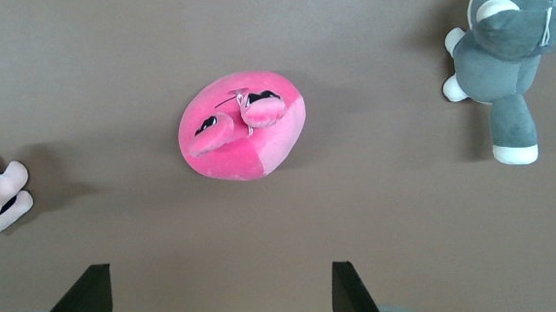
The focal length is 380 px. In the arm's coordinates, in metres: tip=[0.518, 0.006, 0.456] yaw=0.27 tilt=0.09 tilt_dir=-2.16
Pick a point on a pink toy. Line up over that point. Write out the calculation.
Pink toy: pixel (242, 132)
Going straight down, the gripper lands at: (253, 137)
Gap right in the picture ≈ -0.013 m
Gap up in the picture ≈ 0.008 m
Picture right, in the arm's axes = (cos(yaw), sin(yaw)) = (cos(0.27), sin(0.27)) = (0.964, 0.267)
Picture up, in the arm's axes = (-sin(yaw), cos(yaw)) = (-0.267, 0.964)
Move = gap right · picture right + gap up · picture up = -0.013 · (0.964, 0.267) + 0.008 · (-0.267, 0.964) = (-0.015, 0.004) m
New position = tip + move = (0.518, 0.006) + (-0.015, 0.004) = (0.503, 0.010) m
Length of the move = √((-0.015)² + 0.004²) = 0.016 m
Already lined up (within 0.02 m)? 0.016 < 0.02, so yes
